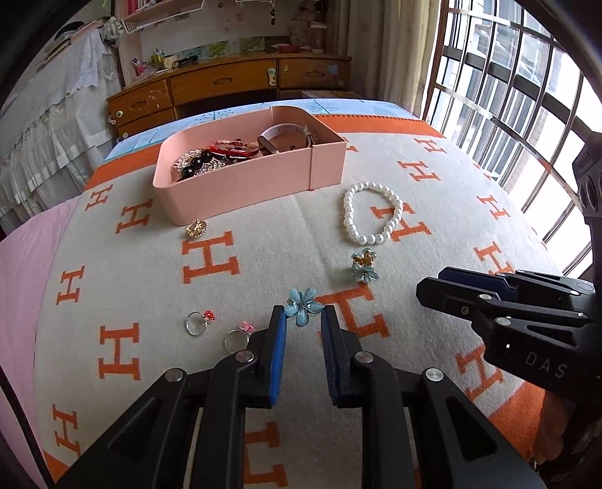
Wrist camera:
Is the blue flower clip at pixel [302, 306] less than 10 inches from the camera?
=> Yes
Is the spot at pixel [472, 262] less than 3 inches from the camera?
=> No
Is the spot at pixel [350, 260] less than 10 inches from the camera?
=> Yes
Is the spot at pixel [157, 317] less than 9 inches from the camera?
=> Yes
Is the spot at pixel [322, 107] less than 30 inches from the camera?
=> Yes
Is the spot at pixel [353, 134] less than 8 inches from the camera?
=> No
